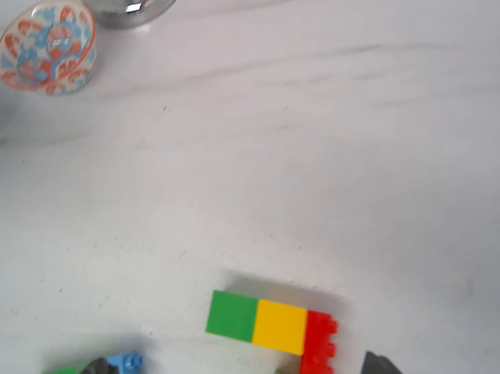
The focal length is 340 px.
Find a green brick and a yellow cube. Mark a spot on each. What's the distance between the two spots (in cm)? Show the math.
Green brick: at (232, 313), depth ≈ 27.2 cm
Yellow cube: at (279, 321), depth ≈ 26.5 cm
Gap in the image plane ≈ 3.7 cm
Depth gap = 27.2 - 26.5 = 0.7 cm
Distance = √(gap in the image plane² + depth gap²) = √(3.7² + 0.7²) = 3.8 cm
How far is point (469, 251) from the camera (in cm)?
29.2
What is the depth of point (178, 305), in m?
0.311
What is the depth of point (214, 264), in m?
0.320
